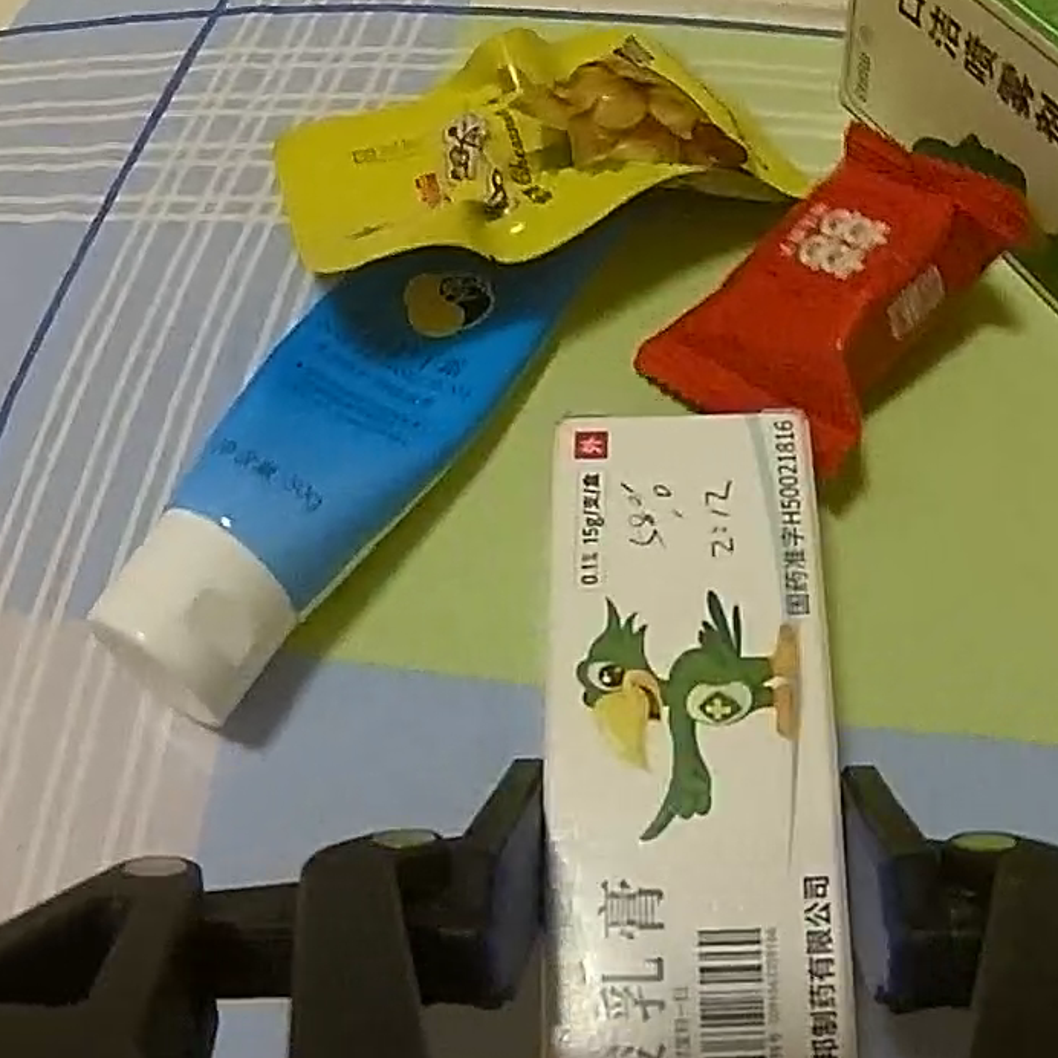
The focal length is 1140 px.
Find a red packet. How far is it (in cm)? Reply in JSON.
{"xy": [820, 312], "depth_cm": 18.8}
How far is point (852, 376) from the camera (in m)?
0.189
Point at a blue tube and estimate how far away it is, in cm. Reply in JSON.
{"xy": [412, 353], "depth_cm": 20.1}
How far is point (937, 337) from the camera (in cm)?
21.4
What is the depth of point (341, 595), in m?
0.188
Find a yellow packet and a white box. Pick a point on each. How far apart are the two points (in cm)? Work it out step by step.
Yellow packet: at (531, 139), depth ≈ 21.3 cm
White box: at (693, 782), depth ≈ 14.1 cm
Difference across the image ≈ 11.2 cm
Depth difference = 21.3 - 14.1 = 7.2 cm
Distance = √(difference across the image² + depth difference²) = √(11.2² + 7.2²) = 13.3 cm
